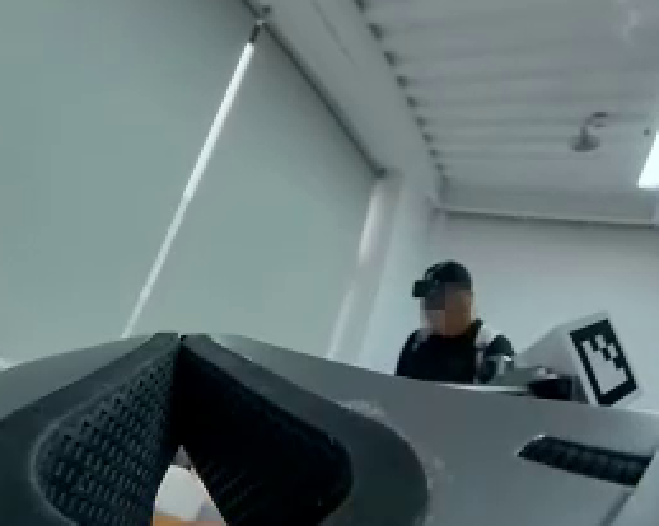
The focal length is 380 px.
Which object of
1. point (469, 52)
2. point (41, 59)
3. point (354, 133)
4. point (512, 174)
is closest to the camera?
point (41, 59)

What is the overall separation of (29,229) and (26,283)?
17.0 centimetres

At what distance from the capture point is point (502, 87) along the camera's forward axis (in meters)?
2.310

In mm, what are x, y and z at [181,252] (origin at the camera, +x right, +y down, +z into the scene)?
(-567, -23, 1468)

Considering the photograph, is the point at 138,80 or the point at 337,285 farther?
the point at 337,285

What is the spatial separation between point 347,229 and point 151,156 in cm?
166.4

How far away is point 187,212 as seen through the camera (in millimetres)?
1446

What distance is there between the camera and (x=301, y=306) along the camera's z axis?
7.731 ft

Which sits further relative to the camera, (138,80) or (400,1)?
(400,1)

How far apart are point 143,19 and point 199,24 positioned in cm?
29.0

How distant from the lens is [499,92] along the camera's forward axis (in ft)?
7.738

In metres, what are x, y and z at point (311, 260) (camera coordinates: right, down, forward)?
(-0.101, -0.014, 2.361)

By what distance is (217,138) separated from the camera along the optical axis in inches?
59.38

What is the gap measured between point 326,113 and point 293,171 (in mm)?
498

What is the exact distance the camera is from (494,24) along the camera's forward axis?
6.046 ft

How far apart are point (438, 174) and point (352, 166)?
118.7cm

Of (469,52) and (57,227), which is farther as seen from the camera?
(469,52)

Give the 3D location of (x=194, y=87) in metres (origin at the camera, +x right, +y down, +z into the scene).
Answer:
(-0.496, -0.681, 1.341)

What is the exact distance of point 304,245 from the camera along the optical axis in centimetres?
226.3

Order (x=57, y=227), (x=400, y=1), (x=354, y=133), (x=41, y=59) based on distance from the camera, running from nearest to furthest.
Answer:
(x=41, y=59) → (x=57, y=227) → (x=400, y=1) → (x=354, y=133)

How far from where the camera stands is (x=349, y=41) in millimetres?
1841

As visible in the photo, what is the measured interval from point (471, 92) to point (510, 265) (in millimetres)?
1587

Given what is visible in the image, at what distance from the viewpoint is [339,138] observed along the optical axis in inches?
96.50
